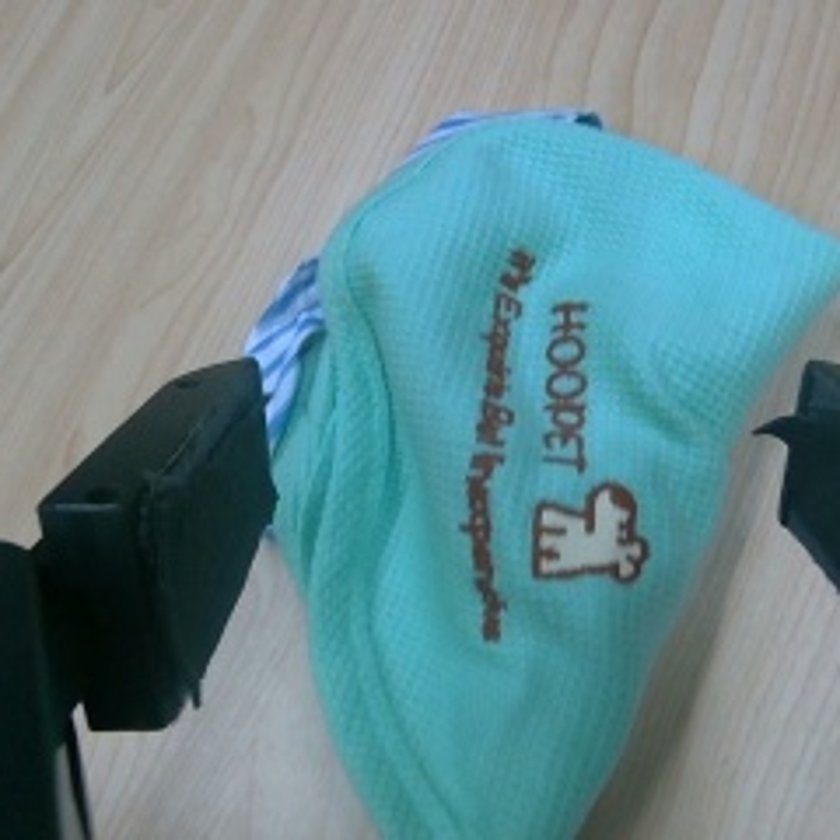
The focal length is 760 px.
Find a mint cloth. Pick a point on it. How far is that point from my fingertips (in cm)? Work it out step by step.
Where the fingertips would meet: pixel (540, 433), depth ≈ 11.2 cm
Mint cloth: pixel (572, 295), depth ≈ 17.5 cm
Ahead = object depth - fingertip depth = 17.5 - 11.2 = 6.3 cm
Right of the fingertips ≈ 1.3 cm
Down from the fingertips ≈ -3.1 cm
Distance = sqrt(ahead^2 + right^2 + down^2) = sqrt(6.3^2 + 1.3^2 + (-3.1)^2) = 7.1 cm
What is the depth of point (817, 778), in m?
0.162
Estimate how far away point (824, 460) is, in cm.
9.8
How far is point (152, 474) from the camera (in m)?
0.075
